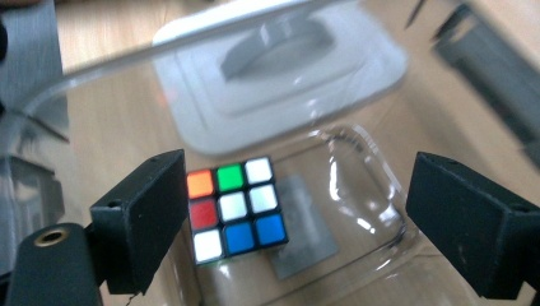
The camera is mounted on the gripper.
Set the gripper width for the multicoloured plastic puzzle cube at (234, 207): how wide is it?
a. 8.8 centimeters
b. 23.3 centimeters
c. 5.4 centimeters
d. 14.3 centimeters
c.
